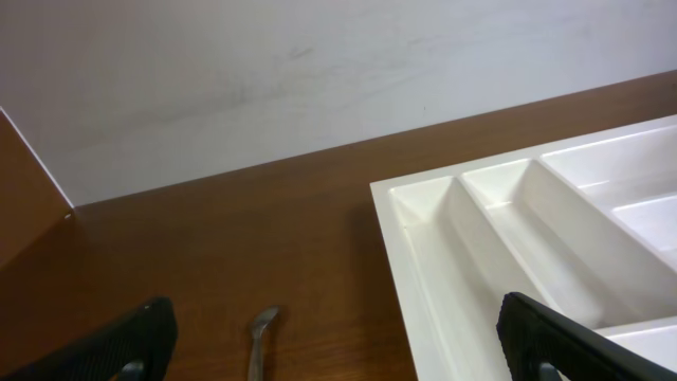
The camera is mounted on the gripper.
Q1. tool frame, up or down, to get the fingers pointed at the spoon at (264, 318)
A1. It's down in the gripper's frame.

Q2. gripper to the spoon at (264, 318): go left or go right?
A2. Should be left.

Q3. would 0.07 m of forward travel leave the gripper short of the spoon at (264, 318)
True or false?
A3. true

